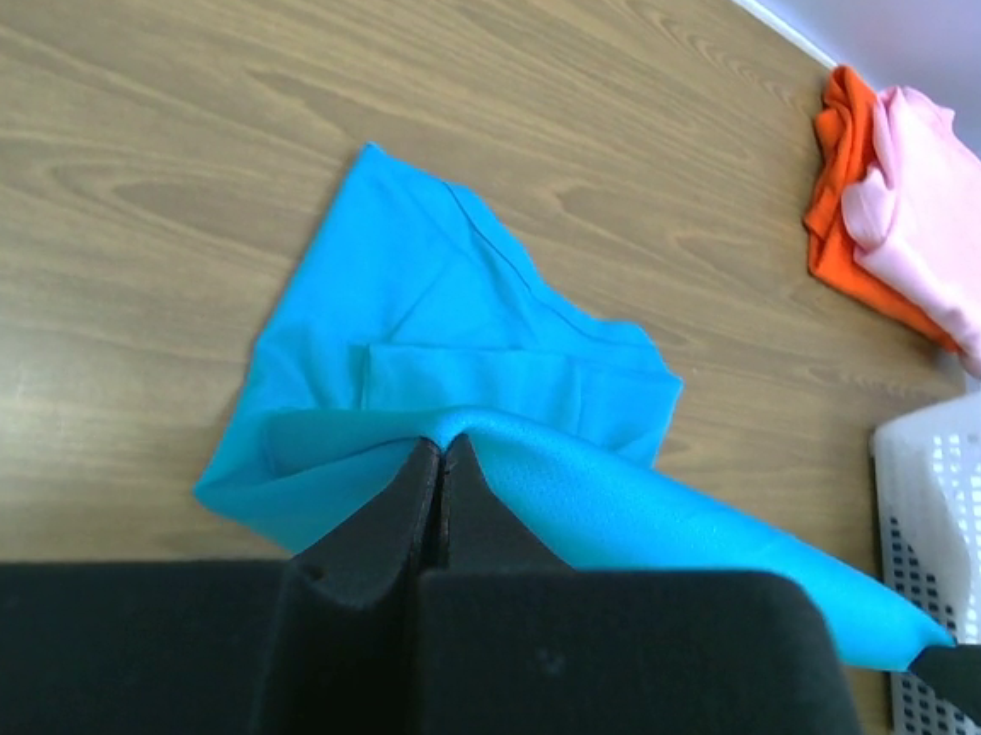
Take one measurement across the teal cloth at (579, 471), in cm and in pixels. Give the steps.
True size ≈ 30.5 cm
Edge pixels: (272, 314), (922, 647)
Size in pixels = sqrt((922 - 272)^2 + (647 - 314)^2) = 730 px
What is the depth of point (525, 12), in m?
0.422
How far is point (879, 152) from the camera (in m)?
0.548
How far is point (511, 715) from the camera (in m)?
0.029
